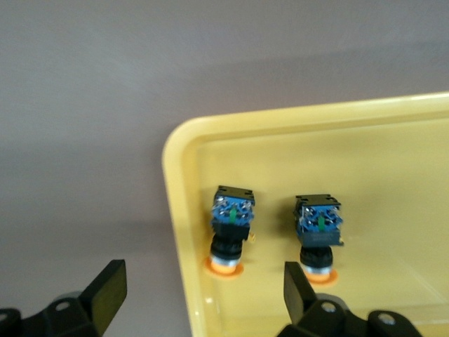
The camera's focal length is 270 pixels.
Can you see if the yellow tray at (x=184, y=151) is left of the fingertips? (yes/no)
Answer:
Yes.
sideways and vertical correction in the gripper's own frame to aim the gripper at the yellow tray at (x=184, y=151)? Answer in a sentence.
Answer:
In the gripper frame, pointing the fingers straight at the yellow tray at (x=184, y=151) calls for a shift of 2.3 cm left and 6.8 cm up.
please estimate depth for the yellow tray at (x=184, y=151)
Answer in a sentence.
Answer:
The camera is 21.9 cm from the yellow tray at (x=184, y=151).
